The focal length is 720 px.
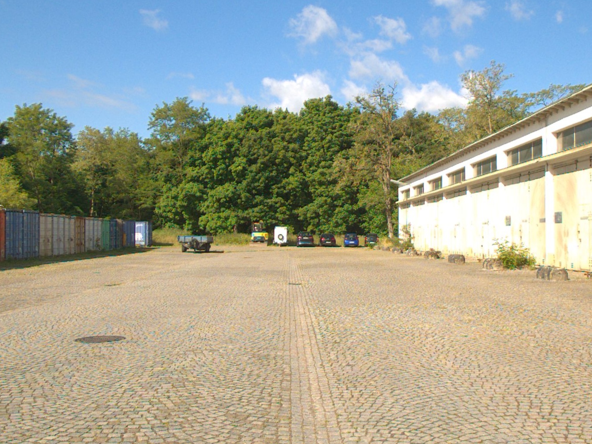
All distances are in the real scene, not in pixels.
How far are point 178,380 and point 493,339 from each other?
180 inches

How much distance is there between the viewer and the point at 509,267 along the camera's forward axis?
85.5 ft

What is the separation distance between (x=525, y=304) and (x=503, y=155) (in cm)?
1929

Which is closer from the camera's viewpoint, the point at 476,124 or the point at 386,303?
the point at 386,303

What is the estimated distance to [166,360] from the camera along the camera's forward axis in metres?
8.91

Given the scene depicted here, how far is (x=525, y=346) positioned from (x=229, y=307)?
7930 mm

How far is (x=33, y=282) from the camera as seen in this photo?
25.4 m

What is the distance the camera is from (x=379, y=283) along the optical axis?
74.3 ft

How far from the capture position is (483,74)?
68259mm

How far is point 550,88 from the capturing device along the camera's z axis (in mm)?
76200

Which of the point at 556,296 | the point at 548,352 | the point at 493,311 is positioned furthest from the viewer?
the point at 556,296

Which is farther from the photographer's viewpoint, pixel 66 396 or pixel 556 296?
pixel 556 296

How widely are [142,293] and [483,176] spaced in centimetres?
1985

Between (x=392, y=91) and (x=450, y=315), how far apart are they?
54.3 meters

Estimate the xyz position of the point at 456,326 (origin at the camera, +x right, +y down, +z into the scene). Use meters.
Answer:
(2.56, 1.58, 11.37)

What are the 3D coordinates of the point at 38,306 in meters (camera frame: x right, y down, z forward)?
(-6.19, 1.94, 17.30)

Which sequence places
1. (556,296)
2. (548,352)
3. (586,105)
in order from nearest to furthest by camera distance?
(548,352) < (556,296) < (586,105)

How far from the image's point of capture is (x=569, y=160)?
25100mm

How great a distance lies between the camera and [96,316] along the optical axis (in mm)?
14156

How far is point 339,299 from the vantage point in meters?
17.4

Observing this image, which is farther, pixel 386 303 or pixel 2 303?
pixel 2 303

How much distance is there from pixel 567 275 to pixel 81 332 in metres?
16.5

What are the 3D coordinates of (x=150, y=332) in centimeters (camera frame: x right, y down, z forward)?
(-237, 171, 1175)
